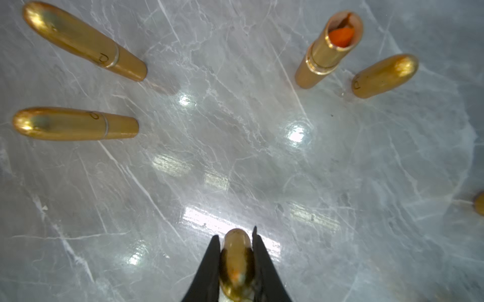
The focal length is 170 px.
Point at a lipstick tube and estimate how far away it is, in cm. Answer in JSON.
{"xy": [61, 28], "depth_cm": 8.6}
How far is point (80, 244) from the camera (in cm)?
17.0
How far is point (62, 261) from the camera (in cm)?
17.5
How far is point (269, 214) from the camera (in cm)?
14.3
